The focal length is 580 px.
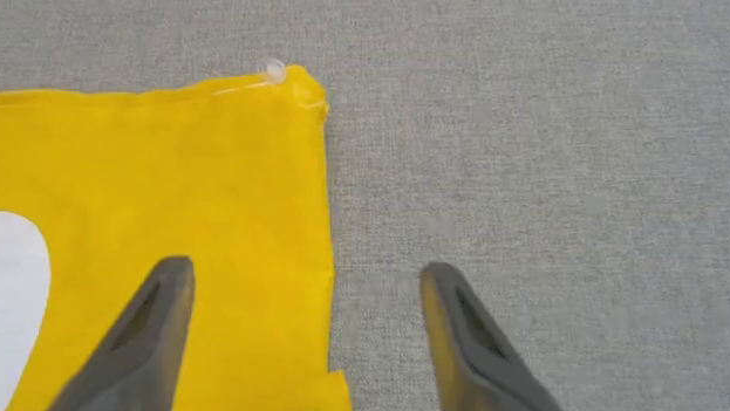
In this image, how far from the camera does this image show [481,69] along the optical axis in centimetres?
25.7

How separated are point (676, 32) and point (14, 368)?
0.30 meters

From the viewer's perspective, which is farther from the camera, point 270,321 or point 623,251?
point 623,251

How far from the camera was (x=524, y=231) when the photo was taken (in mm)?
219

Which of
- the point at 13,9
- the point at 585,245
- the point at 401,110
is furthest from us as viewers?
the point at 13,9

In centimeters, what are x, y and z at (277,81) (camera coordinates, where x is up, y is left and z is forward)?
(5.1, 3.6, 23.9)

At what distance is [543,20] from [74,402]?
258 millimetres

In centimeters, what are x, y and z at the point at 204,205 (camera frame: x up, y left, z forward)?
(0.0, 6.1, 21.7)

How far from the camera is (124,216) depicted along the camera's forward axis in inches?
8.47

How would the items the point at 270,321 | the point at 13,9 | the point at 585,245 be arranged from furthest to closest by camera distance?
1. the point at 13,9
2. the point at 585,245
3. the point at 270,321

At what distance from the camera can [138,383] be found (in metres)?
0.08

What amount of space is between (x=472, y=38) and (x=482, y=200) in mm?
84

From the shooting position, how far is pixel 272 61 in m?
0.25

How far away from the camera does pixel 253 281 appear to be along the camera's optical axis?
0.20 m

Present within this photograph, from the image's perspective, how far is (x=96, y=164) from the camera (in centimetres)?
22.6

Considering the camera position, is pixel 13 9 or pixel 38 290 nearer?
pixel 38 290

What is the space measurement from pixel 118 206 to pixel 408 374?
125 millimetres

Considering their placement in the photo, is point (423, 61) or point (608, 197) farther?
point (423, 61)

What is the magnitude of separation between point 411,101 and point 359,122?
0.02 m

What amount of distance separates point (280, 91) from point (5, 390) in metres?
0.15

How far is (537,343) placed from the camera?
199mm

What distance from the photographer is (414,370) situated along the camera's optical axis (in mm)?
192

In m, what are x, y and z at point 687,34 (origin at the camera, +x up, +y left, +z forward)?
(0.074, -0.139, 0.273)
